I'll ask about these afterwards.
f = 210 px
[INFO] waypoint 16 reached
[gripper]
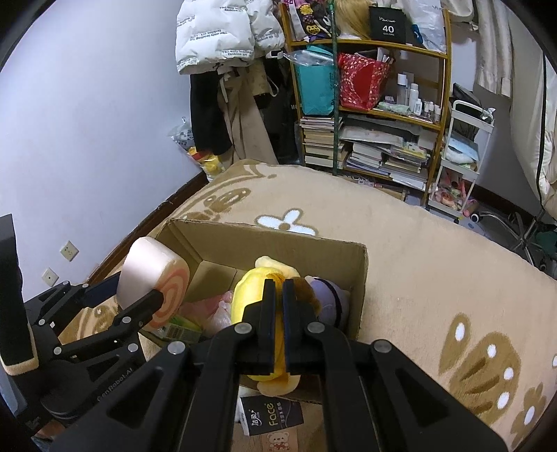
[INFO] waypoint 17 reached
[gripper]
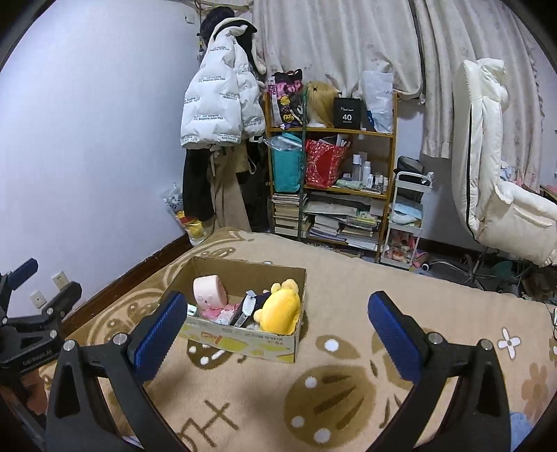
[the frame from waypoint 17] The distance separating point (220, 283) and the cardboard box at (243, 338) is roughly 6 in.
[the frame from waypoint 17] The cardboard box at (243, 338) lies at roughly 12 in from the camera.
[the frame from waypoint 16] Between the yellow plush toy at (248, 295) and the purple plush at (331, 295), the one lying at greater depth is the purple plush.
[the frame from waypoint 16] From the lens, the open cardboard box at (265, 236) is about 9 in away.
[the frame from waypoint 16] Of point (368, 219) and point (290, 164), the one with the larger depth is point (290, 164).
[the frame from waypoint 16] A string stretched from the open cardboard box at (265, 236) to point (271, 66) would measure 42 in.
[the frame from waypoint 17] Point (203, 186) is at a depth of 47 in.
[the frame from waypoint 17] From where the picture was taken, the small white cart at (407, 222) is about 39 in away.
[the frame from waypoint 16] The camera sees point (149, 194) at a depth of 42 in.
